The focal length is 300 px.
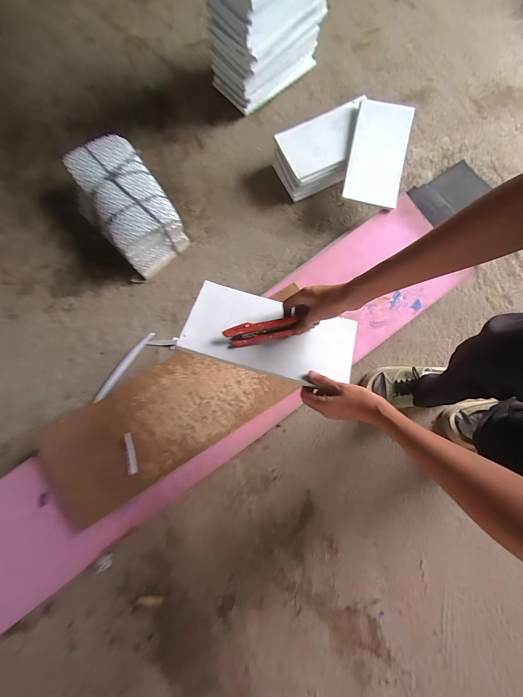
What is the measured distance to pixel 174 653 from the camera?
2.101 feet

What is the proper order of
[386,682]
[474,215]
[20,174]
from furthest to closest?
[20,174]
[386,682]
[474,215]

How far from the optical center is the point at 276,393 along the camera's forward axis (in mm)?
681

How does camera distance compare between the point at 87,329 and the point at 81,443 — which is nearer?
the point at 81,443

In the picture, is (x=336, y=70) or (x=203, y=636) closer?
(x=203, y=636)

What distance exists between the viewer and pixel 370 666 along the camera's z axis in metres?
0.64

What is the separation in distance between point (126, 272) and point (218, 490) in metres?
0.60

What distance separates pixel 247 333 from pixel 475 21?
4.553ft

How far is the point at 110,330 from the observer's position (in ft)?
2.51

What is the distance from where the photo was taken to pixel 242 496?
0.69 metres

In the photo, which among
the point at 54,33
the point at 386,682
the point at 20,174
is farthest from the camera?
the point at 54,33

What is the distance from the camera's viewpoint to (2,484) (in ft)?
2.15

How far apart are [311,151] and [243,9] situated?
0.30 meters

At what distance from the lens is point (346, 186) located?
74.8cm

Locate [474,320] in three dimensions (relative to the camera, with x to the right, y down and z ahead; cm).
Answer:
(56.0, -7.3, 77.5)

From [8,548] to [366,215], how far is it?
1171 millimetres

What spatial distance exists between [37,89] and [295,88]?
2.474ft

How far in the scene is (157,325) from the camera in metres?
0.77

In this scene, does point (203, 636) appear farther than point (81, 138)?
No

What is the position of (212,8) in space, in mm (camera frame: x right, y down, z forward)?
(-114, -796, 690)

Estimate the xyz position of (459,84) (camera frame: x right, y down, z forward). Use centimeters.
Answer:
(61.4, -81.9, 91.5)

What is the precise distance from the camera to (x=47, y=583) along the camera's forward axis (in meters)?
0.61

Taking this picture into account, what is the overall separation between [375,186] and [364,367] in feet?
1.53
